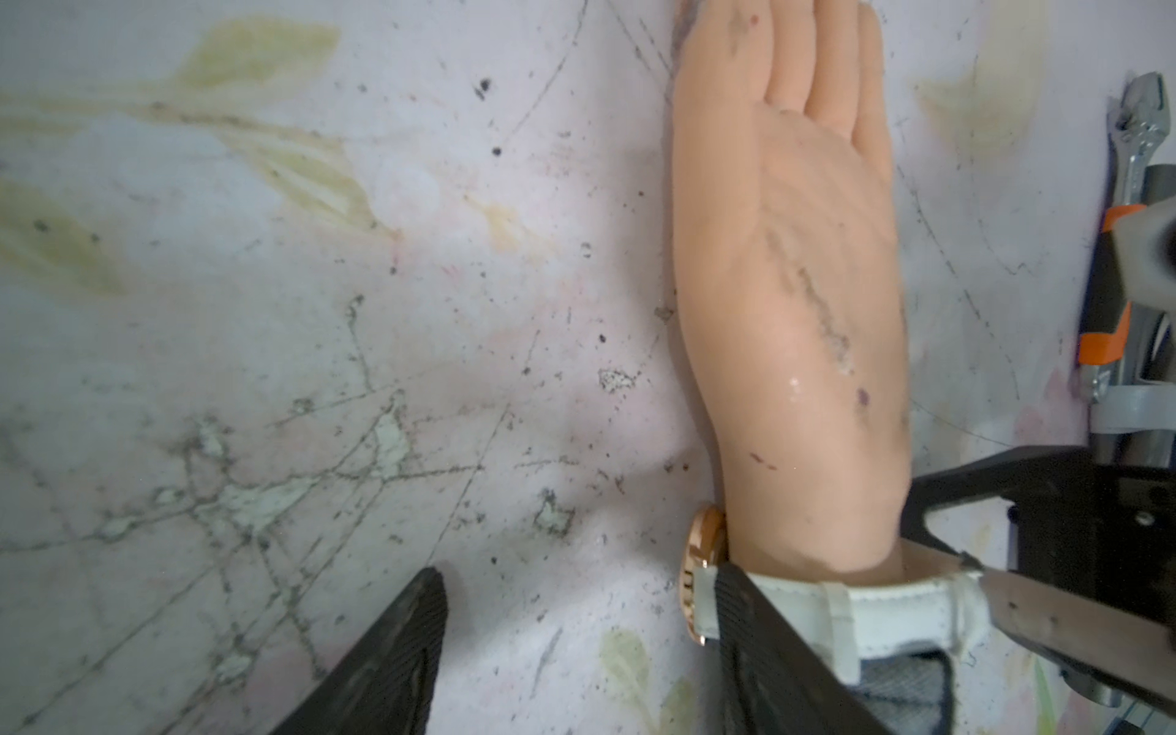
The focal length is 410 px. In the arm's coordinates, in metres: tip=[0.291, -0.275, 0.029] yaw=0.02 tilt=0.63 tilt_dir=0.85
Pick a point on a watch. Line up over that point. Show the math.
Watch: at (821, 604)
Spot straight below the gripper: (555, 562)
Error right in the picture ≈ 0.055 m
Error up in the picture ≈ -0.006 m
Picture right, in the arm's axes = (cos(yaw), sin(yaw)) = (cos(0.02), sin(0.02)) = (1.000, 0.020)
Picture up, in the arm's axes = (-sin(yaw), cos(yaw)) = (-0.020, 1.000)
Move = error right × picture right + error up × picture up = 0.055 × (1.000, 0.020) + (-0.006) × (-0.020, 1.000) = (0.055, -0.005) m
New position = tip + move = (0.291, -0.275) + (0.055, -0.005) = (0.346, -0.280) m
Length of the move = √(0.055² + (-0.005)²) = 0.055 m
Lined up to begin with (within 0.02 m)? 0.055 ≥ 0.02, so no
